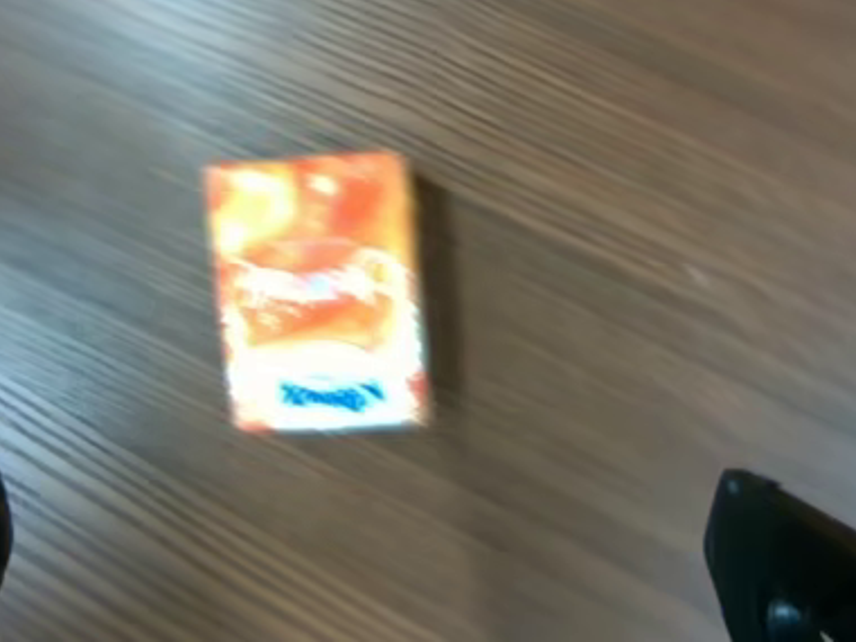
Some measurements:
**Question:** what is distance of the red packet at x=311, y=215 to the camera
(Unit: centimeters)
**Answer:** Close to 18.7 centimetres.

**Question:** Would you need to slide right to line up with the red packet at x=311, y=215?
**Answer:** no

